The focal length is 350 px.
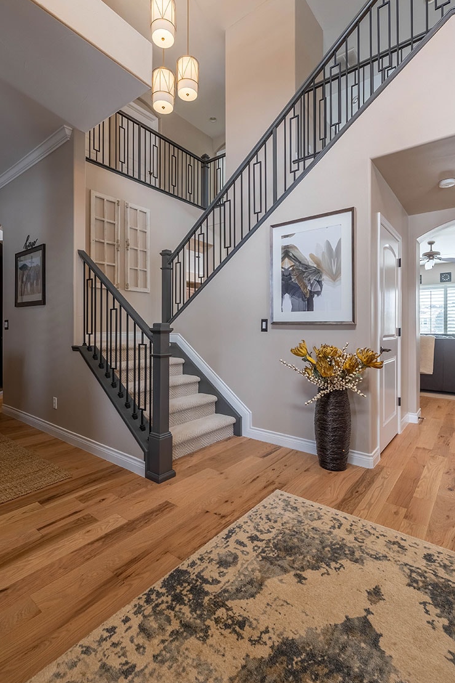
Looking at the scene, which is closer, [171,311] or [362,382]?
[362,382]

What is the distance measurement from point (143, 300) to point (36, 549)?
404 cm

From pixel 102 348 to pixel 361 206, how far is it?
9.25 ft

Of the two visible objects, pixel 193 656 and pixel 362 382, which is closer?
pixel 193 656

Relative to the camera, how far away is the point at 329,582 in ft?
5.46

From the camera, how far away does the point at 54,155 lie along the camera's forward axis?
144 inches

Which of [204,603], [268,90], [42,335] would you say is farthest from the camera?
[268,90]

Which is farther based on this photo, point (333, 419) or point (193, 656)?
point (333, 419)

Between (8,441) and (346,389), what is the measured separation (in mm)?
3333

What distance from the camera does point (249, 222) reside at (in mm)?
4069

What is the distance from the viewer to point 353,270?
2.95 m

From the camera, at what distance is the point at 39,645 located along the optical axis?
136 centimetres

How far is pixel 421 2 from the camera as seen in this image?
4744 mm

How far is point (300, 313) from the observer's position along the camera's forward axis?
3.26 meters

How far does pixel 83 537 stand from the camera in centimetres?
201

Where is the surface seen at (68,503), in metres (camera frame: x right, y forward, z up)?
(-1.06, 2.40, -1.07)

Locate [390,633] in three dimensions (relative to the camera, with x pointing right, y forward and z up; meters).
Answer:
(0.62, 1.39, -1.10)

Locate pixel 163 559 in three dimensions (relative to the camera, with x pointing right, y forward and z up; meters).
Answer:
(-0.32, 1.82, -1.09)

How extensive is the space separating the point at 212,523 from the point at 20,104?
3.80 meters

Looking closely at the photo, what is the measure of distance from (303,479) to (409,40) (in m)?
3.90

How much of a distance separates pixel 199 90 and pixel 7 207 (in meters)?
4.36

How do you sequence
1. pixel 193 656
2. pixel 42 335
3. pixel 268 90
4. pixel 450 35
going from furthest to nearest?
pixel 268 90 > pixel 42 335 > pixel 450 35 > pixel 193 656

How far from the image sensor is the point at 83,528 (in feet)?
6.88
